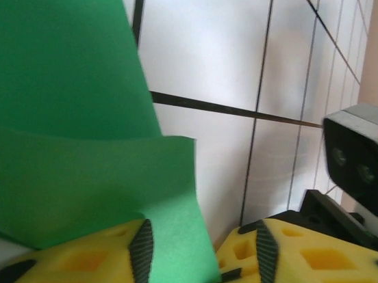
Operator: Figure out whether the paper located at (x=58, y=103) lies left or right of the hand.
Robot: The answer is left.
